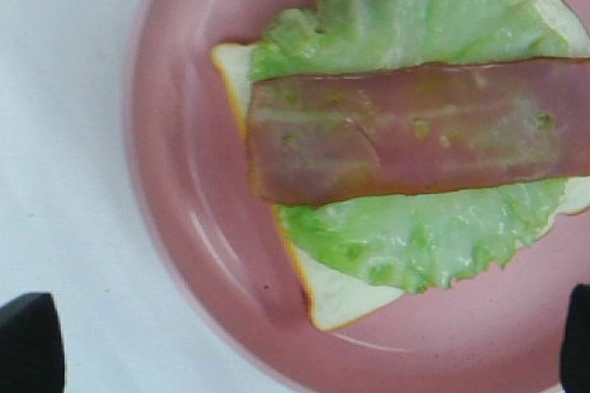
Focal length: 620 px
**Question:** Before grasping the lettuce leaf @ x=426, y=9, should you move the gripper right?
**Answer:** yes

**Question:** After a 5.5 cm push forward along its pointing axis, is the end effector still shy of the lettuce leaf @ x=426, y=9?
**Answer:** yes

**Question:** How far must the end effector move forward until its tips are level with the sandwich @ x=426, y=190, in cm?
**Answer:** 9.9

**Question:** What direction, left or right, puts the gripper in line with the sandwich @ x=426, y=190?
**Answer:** right

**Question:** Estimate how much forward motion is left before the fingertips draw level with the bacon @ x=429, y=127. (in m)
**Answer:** 0.101

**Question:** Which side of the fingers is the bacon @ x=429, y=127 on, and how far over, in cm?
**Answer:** right 4.1

